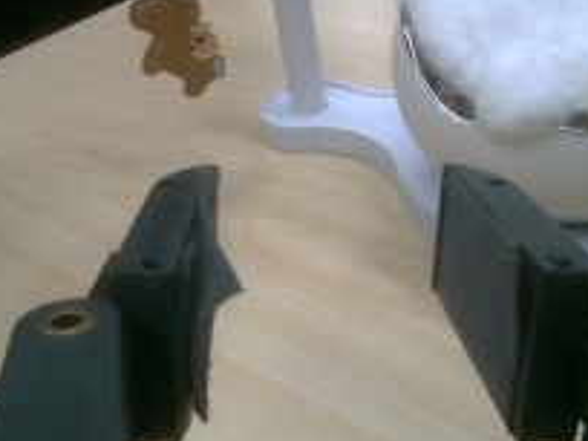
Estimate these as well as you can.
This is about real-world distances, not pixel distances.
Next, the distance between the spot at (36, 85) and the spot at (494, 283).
About 47 centimetres, straight-line.
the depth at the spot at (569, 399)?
I'd say 8 centimetres.
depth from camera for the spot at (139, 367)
Its depth is about 7 centimetres.
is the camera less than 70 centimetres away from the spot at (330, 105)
Yes
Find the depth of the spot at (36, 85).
About 48 centimetres.
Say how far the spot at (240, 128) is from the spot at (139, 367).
Estimated: 31 centimetres.
